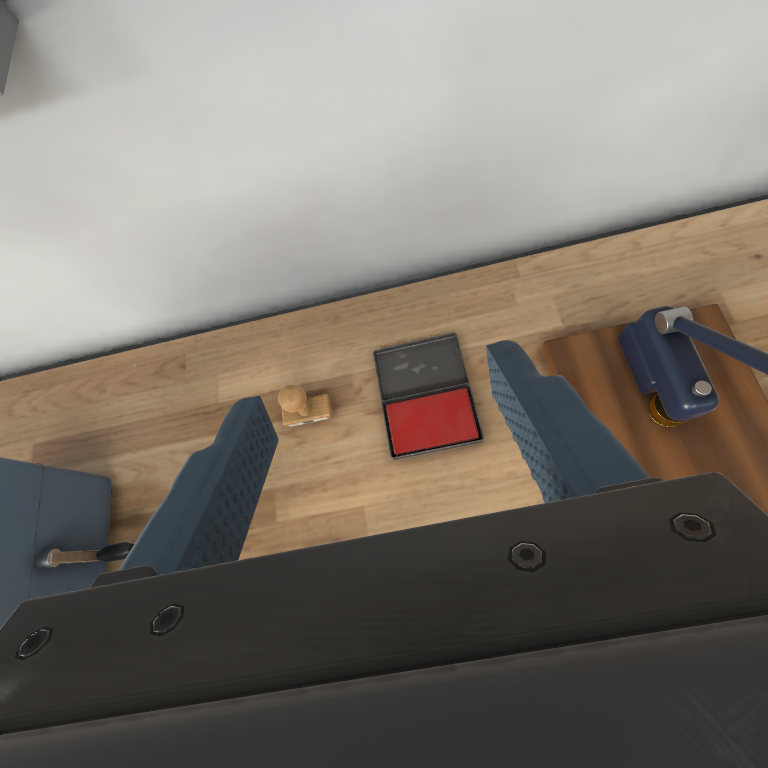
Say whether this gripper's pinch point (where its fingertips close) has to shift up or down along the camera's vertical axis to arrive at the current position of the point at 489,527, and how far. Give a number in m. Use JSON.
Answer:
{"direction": "down", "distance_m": 0.017}

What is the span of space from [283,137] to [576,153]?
0.983ft

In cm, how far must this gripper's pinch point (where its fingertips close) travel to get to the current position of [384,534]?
9.0

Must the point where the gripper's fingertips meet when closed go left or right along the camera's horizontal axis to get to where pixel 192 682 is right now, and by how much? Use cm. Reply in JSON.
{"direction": "left", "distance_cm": 2.1}

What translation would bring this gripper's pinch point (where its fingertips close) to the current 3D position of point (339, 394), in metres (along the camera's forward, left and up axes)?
(0.403, 0.055, -0.010)

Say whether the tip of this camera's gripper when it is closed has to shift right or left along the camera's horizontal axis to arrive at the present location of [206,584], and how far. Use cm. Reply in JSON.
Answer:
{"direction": "left", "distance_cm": 2.4}

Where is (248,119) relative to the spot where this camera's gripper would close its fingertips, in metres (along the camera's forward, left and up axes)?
(0.207, 0.110, 0.224)

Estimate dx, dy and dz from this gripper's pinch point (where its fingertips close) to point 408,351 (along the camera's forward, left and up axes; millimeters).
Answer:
(404, -34, 46)

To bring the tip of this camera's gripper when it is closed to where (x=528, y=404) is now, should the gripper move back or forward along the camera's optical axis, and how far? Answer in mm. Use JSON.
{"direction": "back", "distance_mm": 44}

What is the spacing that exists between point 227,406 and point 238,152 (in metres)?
0.314

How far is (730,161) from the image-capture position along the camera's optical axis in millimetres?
502

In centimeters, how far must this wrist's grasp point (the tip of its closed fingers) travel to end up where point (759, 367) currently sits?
32.3

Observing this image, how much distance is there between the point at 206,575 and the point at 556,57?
447mm

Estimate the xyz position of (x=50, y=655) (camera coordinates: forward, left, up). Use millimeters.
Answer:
(60, 46, -38)

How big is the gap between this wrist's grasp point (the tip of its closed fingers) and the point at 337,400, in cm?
40.5

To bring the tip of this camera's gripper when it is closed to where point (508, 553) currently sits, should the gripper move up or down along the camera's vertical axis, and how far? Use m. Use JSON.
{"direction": "down", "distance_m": 0.019}

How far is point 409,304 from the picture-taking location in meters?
0.583

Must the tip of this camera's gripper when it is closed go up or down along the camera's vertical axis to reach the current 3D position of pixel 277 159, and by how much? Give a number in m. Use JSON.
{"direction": "up", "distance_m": 0.211}

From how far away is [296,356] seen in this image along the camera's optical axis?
1.917 feet

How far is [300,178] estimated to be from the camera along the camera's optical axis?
1.387 ft
